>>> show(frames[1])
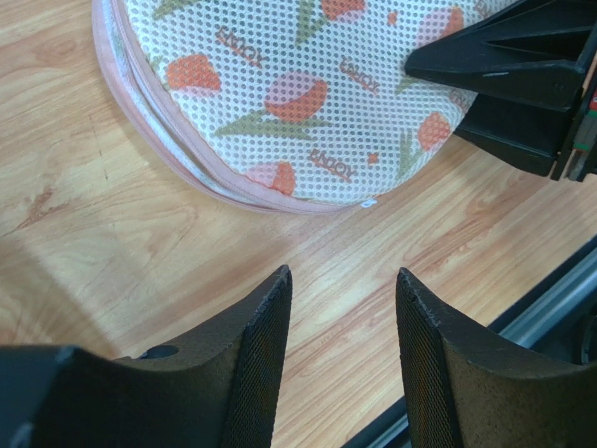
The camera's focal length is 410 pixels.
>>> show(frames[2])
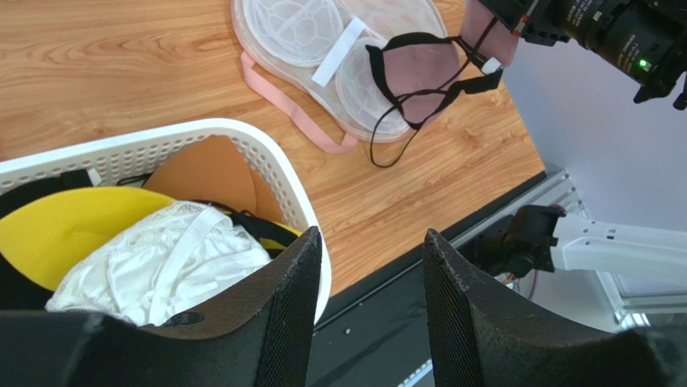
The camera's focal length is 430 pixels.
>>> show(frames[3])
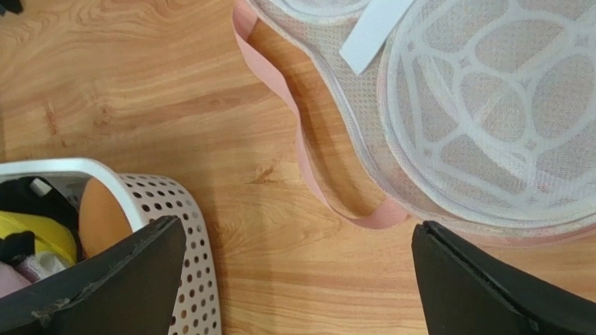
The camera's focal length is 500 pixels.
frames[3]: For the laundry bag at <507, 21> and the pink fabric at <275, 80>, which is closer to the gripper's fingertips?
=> the laundry bag
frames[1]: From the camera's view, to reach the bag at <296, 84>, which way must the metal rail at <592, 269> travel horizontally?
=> left
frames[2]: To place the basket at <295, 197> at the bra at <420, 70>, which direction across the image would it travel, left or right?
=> right
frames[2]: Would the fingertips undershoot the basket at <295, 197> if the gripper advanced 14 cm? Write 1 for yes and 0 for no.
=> 1
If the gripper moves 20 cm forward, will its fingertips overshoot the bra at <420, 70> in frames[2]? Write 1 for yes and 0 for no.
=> 0
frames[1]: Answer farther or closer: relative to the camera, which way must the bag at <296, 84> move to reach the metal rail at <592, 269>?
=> farther
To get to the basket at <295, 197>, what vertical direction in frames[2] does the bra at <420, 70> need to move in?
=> down
